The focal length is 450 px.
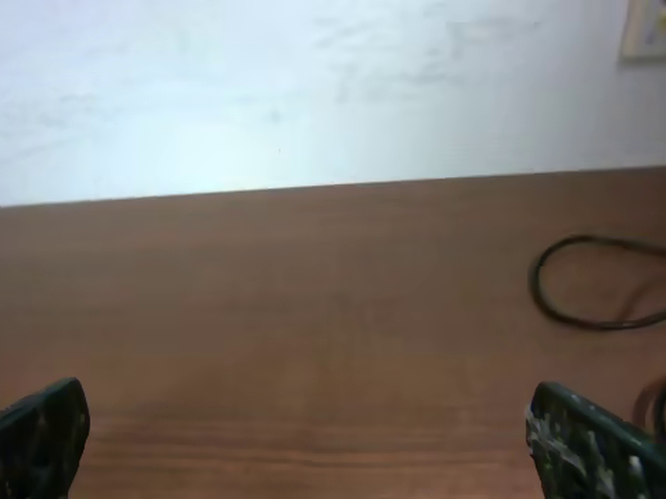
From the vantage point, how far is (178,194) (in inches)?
25.00

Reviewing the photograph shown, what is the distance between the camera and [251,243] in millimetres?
502

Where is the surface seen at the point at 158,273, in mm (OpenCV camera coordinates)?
(-181, 25, 458)

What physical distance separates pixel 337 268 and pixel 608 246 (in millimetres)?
265

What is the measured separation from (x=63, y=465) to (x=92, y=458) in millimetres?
237

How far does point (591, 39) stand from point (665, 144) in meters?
0.18

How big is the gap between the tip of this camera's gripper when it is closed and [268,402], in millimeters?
229

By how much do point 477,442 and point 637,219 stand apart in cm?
35.5

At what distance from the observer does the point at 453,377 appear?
31.9 centimetres

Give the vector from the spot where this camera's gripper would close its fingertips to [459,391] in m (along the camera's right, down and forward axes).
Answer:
(0.091, 0.062, 0.215)

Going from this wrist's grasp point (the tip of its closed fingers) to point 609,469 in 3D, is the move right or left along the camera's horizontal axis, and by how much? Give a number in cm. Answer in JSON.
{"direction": "right", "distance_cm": 4.9}

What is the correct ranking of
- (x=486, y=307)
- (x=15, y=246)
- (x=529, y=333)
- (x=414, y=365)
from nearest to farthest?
(x=414, y=365) < (x=529, y=333) < (x=486, y=307) < (x=15, y=246)

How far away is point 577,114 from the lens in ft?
1.90

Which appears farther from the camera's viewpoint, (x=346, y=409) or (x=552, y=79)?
(x=552, y=79)

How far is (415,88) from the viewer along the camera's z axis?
1.840 feet

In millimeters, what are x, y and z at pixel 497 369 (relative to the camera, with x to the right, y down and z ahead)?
(115, 85, 324)

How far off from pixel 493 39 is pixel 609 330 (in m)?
0.36

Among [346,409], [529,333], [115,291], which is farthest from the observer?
[115,291]

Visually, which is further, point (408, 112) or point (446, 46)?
point (408, 112)

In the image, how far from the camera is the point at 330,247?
1.590ft

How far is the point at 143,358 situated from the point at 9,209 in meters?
0.46

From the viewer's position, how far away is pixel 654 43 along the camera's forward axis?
52.9cm

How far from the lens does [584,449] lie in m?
0.08

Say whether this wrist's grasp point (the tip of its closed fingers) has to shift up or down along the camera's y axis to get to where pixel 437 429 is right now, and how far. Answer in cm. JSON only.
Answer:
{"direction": "down", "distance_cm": 7.8}

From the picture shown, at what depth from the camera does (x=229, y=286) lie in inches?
16.96

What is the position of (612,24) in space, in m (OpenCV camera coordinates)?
(0.317, -0.257, 0.525)
